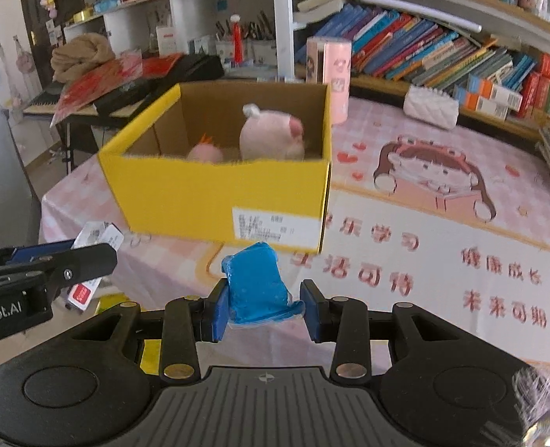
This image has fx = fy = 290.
Point (82, 32) is at a depth of 38.2 inches.
In this image, the depth of point (456, 301) is roughly 10.4 inches.
The estimated depth of point (315, 119) from the camera is 16.5 inches.
